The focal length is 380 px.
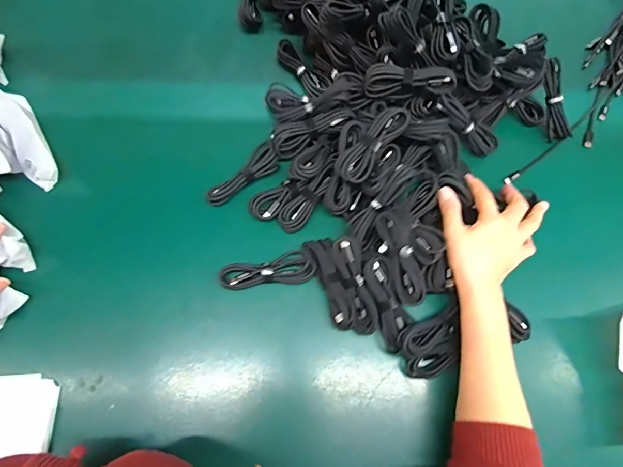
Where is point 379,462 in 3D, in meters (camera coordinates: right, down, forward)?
(0.074, 0.249, 0.413)

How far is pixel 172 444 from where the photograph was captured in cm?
41.5

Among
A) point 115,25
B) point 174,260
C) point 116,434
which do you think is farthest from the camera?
point 115,25

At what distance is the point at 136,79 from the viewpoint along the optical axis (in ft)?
1.862

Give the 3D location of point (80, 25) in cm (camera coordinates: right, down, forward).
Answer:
(-35.8, -32.4, 59.0)

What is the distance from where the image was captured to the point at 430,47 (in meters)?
0.503

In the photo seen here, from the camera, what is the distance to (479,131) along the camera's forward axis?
51.5cm

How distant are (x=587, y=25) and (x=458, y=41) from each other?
31.5 cm

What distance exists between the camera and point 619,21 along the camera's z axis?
0.616m

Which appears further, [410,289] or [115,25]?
[115,25]

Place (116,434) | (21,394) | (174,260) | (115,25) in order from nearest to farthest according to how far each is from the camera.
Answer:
1. (116,434)
2. (174,260)
3. (21,394)
4. (115,25)

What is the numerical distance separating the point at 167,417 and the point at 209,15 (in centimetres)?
60.2

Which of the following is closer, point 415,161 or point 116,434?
point 116,434

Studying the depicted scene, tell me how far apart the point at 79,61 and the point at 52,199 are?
0.765 feet

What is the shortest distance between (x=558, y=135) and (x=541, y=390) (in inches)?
13.86

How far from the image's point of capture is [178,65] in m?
0.572

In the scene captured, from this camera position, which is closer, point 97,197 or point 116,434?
point 116,434

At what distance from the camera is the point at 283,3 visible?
0.567 metres

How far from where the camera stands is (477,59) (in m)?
0.492

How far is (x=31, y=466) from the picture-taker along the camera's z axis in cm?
28.7

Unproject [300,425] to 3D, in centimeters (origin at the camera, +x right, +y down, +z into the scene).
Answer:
(-1.3, 21.5, 42.4)

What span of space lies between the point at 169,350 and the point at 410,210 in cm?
33.8

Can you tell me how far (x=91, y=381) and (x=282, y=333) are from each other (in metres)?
0.221
